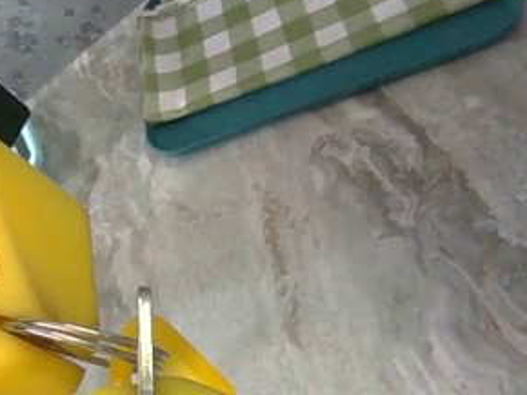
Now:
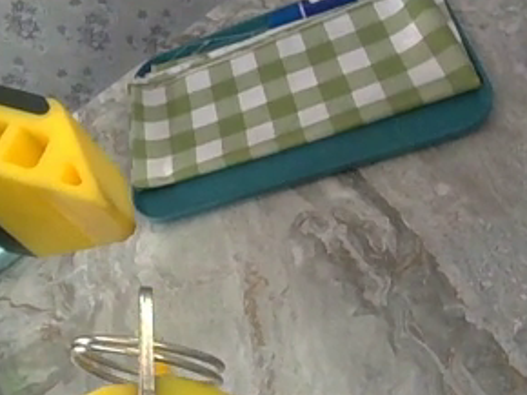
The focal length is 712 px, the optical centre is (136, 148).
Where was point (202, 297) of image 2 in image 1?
[221, 229]
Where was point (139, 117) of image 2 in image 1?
[149, 51]
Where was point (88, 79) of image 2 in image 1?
[97, 17]
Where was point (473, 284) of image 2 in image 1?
[506, 199]
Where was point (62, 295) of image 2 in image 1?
hidden
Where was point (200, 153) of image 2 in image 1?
[214, 83]
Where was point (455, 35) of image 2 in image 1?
out of view
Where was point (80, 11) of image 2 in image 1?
out of view
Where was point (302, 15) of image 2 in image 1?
out of view
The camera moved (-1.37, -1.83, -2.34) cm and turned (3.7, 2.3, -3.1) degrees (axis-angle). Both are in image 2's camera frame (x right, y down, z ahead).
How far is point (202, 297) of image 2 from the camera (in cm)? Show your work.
In image 1: (221, 229)
Lens distortion: small
Without the rotation = (221, 229) rotated by (-3.7, -2.3, 3.1) degrees = (187, 279)
Shift in y = 279 − 297 = -18 px
Pixels from centre = 279 − 148 = 131 px
Depth = (focal length × move down − pixels from centre × move ahead) ÷ shift = (712 × (-1.83) − 131 × (-2.34)) ÷ (-18) = (-1302.96 − (-306.54)) ÷ (-18) = -996.42 ÷ (-18) = 55.4 cm
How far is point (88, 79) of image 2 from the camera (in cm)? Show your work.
In image 1: (97, 17)
Lens distortion: small
Without the rotation = (97, 17) rotated by (-3.7, -2.3, 3.1) degrees = (75, 61)
Shift in y = 61 − 79 = -18 px
Pixels from centre = 61 − 148 = -87 px
Depth = (focal length × move down − pixels from centre × move ahead) ÷ shift = (712 × (-1.83) − (-87) × (-2.34)) ÷ (-18) = (-1302.96 − 203.58) ÷ (-18) = -1506.54 ÷ (-18) = 83.7 cm
